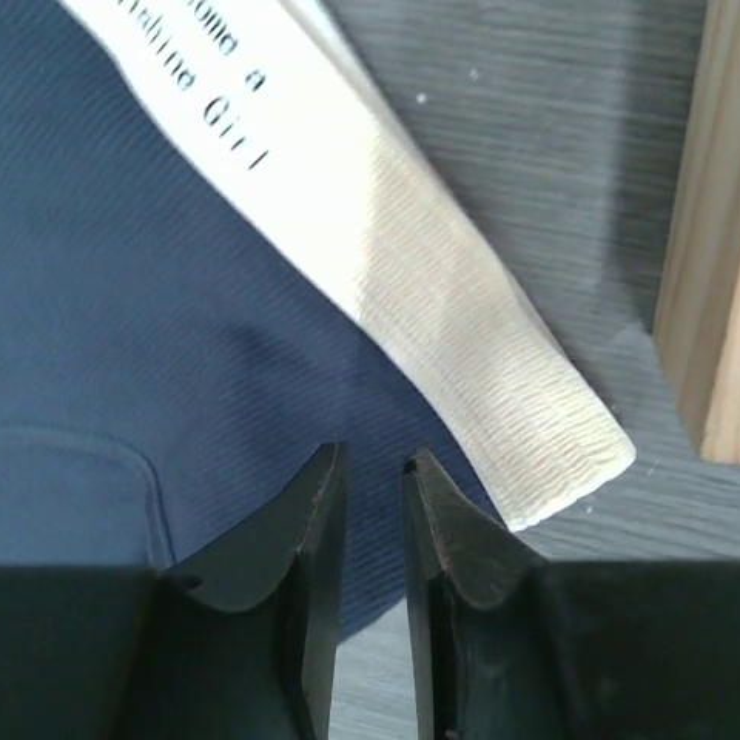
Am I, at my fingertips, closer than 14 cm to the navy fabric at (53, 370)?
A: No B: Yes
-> B
